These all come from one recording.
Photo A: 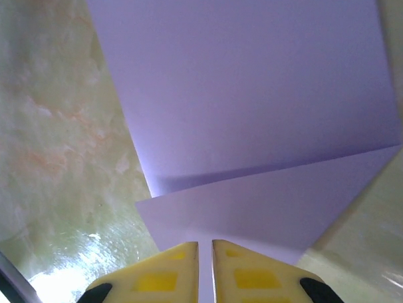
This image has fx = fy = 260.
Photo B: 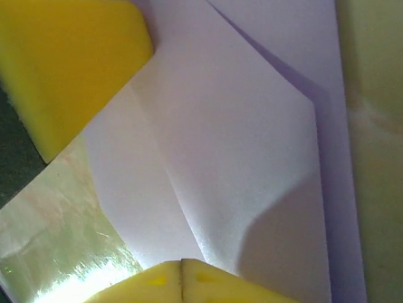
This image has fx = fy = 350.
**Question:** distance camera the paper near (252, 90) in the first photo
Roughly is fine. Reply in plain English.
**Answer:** From where the picture was taken, the paper near (252, 90) in the first photo is about 4 inches away.

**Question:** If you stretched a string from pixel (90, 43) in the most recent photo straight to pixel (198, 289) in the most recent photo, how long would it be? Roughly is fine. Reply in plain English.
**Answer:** Between pixel (90, 43) in the most recent photo and pixel (198, 289) in the most recent photo, the distance is 2 inches.

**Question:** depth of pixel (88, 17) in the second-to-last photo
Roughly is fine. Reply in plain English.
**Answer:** The distance between the lens and pixel (88, 17) in the second-to-last photo is 6 inches.

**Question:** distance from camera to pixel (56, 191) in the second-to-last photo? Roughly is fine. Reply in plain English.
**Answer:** Pixel (56, 191) in the second-to-last photo has a depth from the camera of 8 inches.

